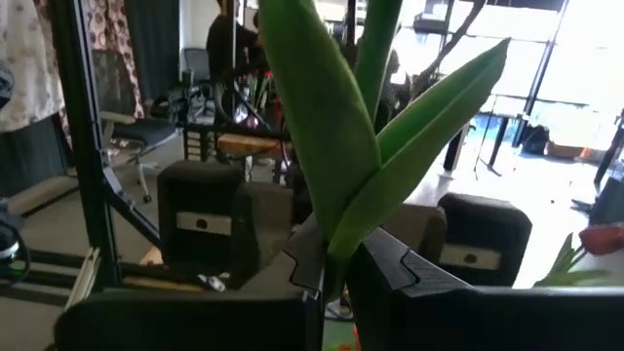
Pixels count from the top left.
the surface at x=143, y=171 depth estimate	2.95 m
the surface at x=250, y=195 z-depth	0.15 m
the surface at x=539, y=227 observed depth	2.74 m
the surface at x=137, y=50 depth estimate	3.49 m
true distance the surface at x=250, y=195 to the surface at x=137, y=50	4.07 m
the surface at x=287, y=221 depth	0.15 m
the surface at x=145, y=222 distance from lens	0.55 m
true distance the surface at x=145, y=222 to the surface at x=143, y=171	2.71 m
